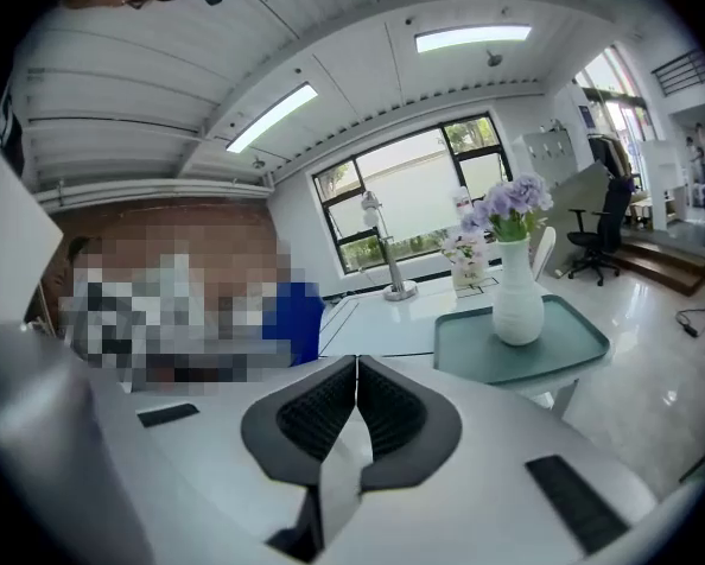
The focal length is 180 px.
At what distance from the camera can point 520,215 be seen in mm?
203

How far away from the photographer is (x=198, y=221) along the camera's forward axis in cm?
232.0

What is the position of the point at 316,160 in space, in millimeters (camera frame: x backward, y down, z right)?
(-2952, -2287, -705)

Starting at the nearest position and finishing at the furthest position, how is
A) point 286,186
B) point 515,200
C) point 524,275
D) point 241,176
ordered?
point 515,200, point 524,275, point 241,176, point 286,186

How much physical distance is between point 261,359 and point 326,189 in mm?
3776

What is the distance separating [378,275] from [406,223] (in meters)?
1.100

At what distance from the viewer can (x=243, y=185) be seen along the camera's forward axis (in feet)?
8.438

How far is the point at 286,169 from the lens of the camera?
122.09 inches

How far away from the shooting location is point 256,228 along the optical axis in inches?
127.91

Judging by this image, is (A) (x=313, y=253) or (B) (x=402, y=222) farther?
(A) (x=313, y=253)

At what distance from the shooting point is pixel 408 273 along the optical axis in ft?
10.220

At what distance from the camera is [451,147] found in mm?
2355

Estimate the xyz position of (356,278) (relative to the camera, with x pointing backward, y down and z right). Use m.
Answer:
(-3.493, -0.080, 0.079)

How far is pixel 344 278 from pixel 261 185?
2.659 meters

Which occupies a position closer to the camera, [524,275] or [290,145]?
[524,275]

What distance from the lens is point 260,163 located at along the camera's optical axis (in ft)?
6.859

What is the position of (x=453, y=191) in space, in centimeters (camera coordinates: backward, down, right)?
(-218.3, -130.0, 146.0)

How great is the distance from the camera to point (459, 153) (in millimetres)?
2355

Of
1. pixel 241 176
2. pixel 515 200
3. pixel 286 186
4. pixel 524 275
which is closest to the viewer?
pixel 515 200

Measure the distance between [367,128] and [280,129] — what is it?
1.386 m

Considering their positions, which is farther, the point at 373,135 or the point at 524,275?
the point at 373,135

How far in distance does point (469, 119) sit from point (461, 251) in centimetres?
350.2

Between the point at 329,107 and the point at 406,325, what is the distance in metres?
2.842
